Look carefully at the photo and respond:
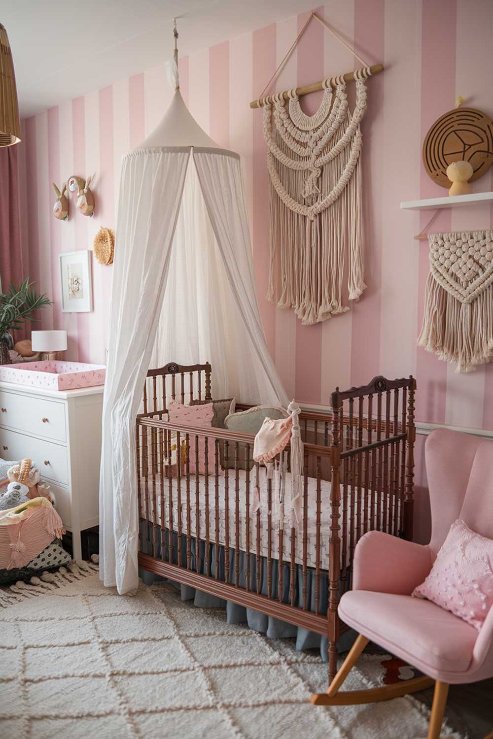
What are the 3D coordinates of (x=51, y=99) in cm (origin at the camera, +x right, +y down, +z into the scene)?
(-135, -186, 423)

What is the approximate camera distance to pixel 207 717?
2.02 metres

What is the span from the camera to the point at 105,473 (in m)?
2.89

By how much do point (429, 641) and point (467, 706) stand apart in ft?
1.83

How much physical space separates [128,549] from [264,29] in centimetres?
267

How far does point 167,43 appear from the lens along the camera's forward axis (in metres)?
3.34

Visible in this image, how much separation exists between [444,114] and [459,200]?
0.40 metres

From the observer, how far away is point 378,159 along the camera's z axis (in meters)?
2.81

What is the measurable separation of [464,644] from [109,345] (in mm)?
1956

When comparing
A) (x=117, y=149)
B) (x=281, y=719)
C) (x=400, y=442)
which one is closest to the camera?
(x=281, y=719)

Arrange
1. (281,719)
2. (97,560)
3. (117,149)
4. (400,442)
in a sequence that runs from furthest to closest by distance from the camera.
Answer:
(117,149) → (97,560) → (400,442) → (281,719)

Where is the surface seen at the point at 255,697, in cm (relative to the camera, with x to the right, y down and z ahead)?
(3, 113, 212)

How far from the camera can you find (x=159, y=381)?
3.45 meters

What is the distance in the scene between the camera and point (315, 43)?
2965 mm

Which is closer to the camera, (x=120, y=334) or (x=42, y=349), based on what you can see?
(x=120, y=334)

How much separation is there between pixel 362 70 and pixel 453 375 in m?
1.43

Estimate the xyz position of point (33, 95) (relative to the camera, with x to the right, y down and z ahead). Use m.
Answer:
(-1.43, -1.84, 4.11)

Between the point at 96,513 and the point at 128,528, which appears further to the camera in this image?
the point at 96,513

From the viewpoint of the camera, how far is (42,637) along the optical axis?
2537mm

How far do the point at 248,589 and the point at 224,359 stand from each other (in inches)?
49.5

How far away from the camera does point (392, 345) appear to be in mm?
2844

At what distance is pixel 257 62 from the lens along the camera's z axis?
3209 millimetres

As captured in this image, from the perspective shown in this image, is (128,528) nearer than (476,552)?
No
